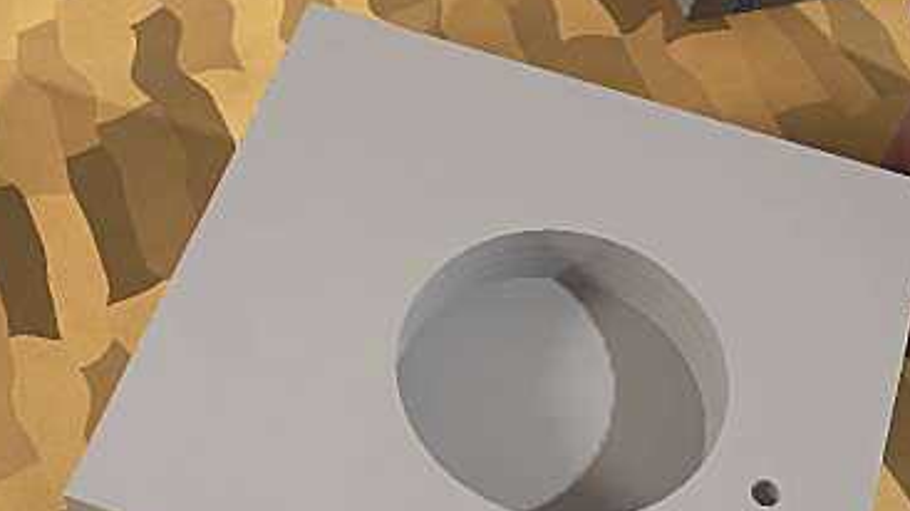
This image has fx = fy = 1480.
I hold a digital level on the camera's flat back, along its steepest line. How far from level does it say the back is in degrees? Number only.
34

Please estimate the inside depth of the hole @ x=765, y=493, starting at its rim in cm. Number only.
0.3

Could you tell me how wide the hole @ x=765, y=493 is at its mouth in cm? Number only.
0.5

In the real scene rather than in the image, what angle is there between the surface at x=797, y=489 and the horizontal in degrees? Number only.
0

